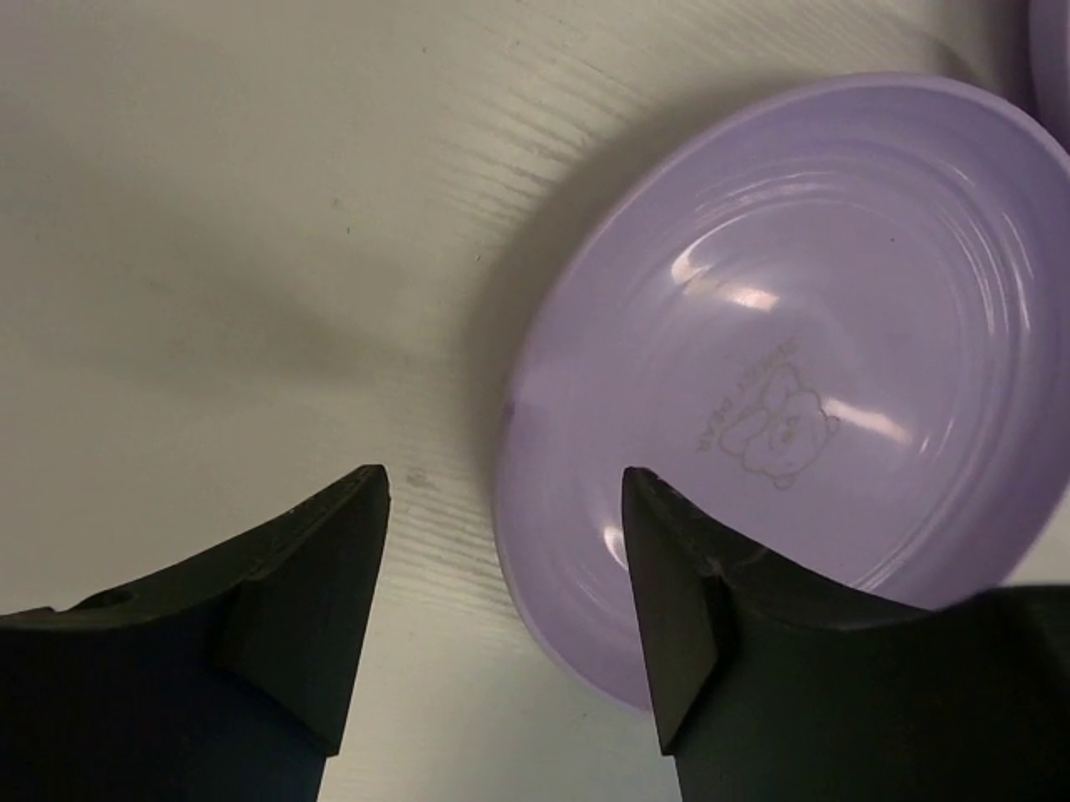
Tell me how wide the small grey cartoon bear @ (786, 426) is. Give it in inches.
1.3

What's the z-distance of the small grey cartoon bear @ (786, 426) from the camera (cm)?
20.6

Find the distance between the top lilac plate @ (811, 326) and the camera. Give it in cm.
19.5

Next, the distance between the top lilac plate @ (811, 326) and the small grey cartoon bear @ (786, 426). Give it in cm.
3.2

